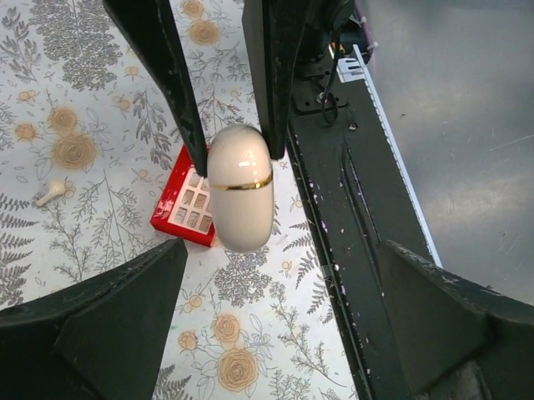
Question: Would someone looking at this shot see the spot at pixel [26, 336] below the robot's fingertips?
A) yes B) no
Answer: A

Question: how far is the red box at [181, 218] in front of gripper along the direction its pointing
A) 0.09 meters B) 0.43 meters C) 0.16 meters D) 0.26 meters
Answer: C

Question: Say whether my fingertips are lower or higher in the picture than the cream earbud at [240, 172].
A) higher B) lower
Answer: B

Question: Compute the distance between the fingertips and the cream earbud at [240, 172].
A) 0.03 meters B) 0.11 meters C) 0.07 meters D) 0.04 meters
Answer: D

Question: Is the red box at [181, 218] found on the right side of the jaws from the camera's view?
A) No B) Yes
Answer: A

